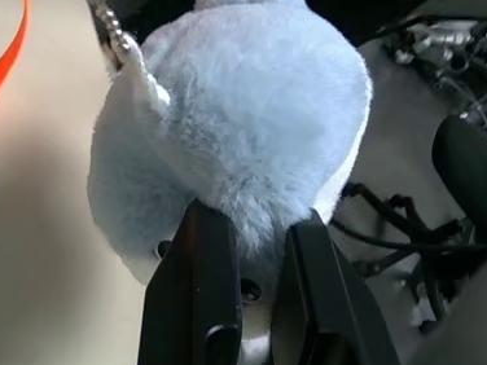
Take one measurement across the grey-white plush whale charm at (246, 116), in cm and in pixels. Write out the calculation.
True span ≈ 7.9 cm
Opposite edges: (126, 265), (324, 21)
Apparent span = √((324 - 126)² + (265 - 21)²) = 314 px
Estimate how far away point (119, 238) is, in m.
0.135
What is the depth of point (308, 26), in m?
0.120
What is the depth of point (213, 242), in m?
0.102
